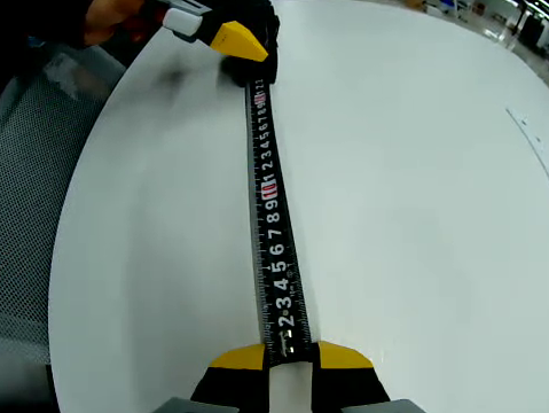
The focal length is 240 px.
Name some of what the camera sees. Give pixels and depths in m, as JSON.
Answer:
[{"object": "blade", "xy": [273, 234], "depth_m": 0.133}, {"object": "case", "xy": [253, 28], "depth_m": 0.178}]

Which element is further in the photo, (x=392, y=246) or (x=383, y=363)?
(x=392, y=246)

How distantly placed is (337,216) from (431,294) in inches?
3.16

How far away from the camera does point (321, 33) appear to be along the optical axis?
0.259m

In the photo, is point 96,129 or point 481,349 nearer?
point 481,349

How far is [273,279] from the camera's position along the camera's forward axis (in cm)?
12.0

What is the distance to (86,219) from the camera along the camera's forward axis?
0.168 meters

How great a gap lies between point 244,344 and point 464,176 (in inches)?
8.12

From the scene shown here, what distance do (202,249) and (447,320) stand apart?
0.165 m

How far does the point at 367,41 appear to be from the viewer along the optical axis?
9.75 inches

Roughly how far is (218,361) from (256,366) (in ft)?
0.050

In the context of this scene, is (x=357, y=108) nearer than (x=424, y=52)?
Yes

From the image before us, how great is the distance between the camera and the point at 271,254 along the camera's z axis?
127 mm

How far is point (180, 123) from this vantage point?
0.657 ft

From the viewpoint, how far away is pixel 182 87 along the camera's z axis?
22.5 cm

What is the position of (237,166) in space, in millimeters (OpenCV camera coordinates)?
(-26, -28, 172)

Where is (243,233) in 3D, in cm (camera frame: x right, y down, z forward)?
(-1.9, 1.7, 15.0)

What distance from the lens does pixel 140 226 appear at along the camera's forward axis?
159 millimetres
